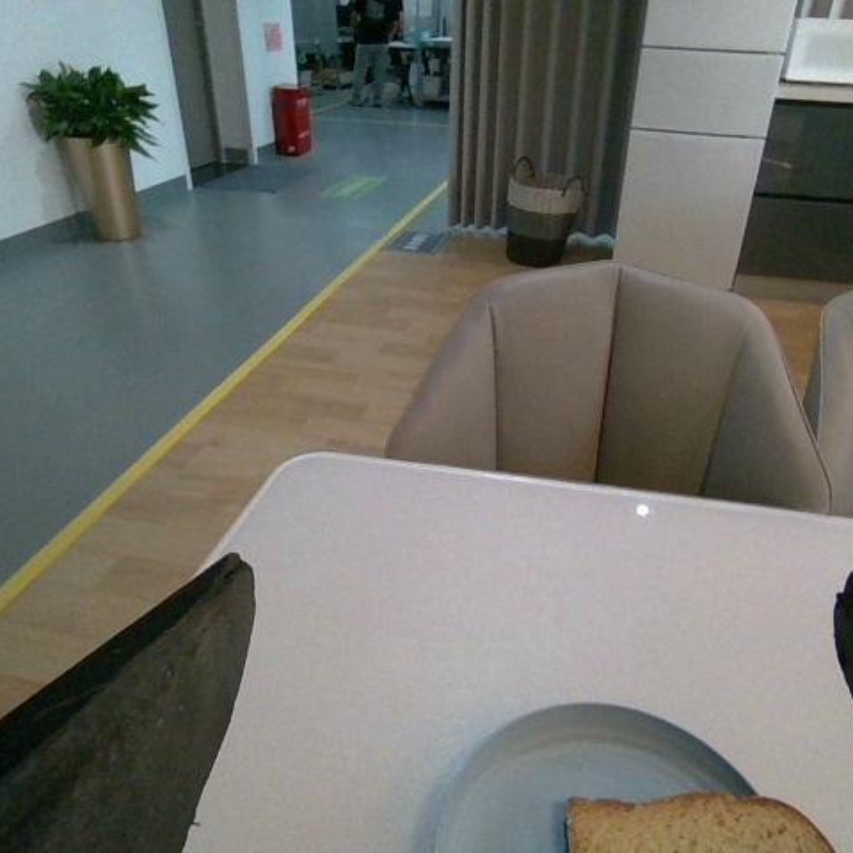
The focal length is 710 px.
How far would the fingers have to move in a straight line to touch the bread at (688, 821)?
32.9 cm.
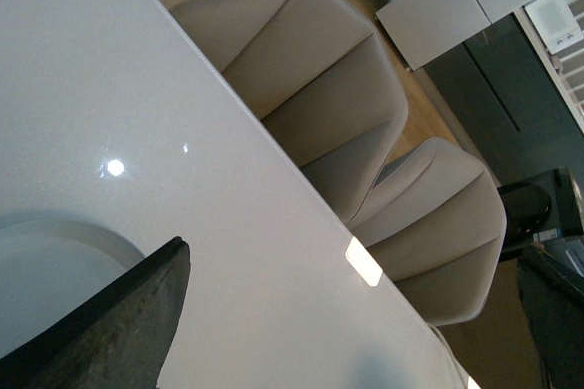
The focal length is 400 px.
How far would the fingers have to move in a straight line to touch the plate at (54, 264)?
37.0 cm.
